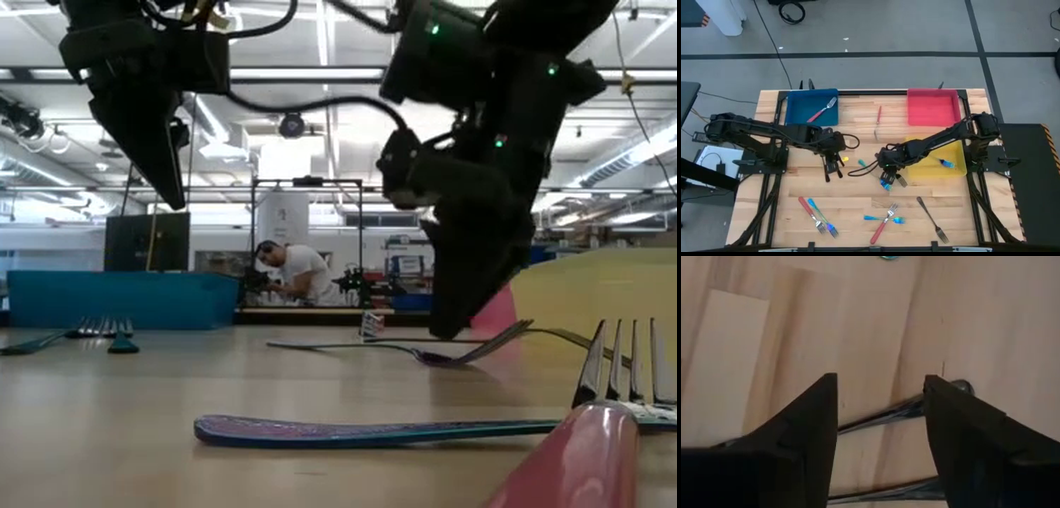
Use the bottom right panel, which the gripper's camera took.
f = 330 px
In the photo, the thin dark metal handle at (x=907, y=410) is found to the right of the gripper.
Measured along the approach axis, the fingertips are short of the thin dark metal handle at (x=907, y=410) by 0.09 m.
